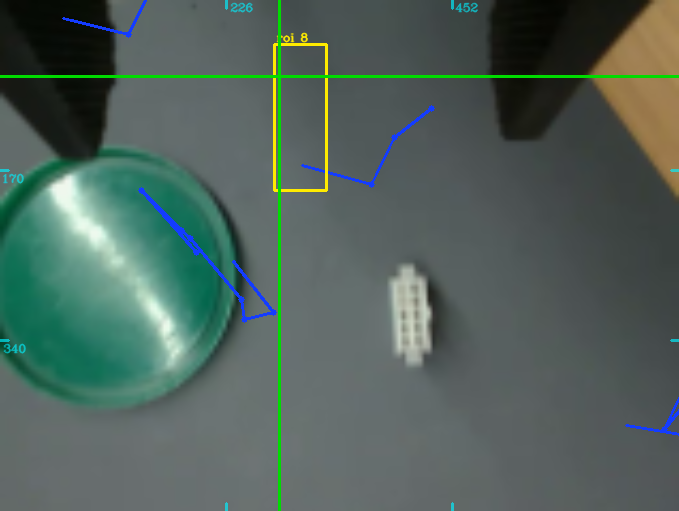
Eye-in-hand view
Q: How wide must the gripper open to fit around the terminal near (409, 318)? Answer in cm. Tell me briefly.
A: I'd put it at 1.2 centimetres.
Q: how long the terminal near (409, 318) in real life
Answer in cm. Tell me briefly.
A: It's 3.3 centimetres long.
